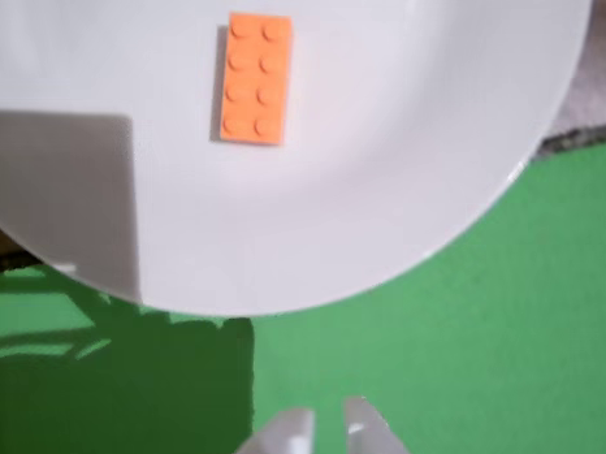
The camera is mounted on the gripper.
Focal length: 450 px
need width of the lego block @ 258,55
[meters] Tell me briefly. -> About 0.018 m, judging by the image.
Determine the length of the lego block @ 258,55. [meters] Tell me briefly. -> 0.037 m or so.
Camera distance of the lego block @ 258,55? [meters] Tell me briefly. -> The lego block @ 258,55 sits about 0.132 m away.
